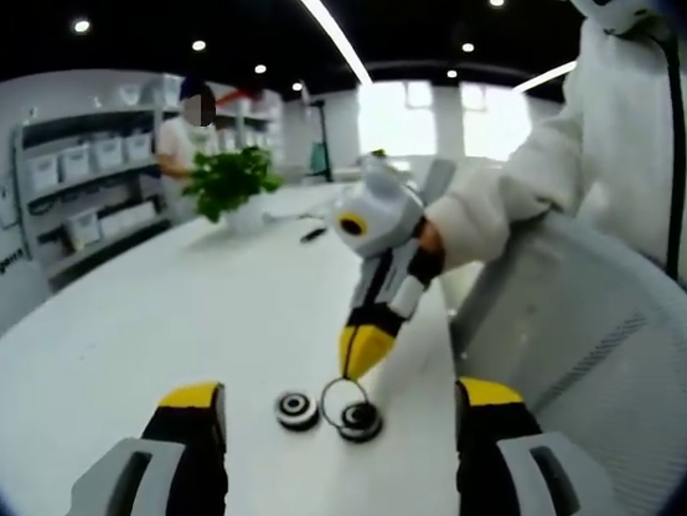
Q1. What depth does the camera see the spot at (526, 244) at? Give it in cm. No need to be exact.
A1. 26cm

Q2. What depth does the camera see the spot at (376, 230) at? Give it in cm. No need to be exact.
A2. 23cm

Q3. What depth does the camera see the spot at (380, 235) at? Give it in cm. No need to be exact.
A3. 24cm

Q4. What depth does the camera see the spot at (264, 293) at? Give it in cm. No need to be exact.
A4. 47cm

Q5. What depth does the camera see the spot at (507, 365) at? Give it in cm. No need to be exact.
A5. 23cm

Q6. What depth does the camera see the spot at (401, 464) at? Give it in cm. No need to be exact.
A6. 17cm

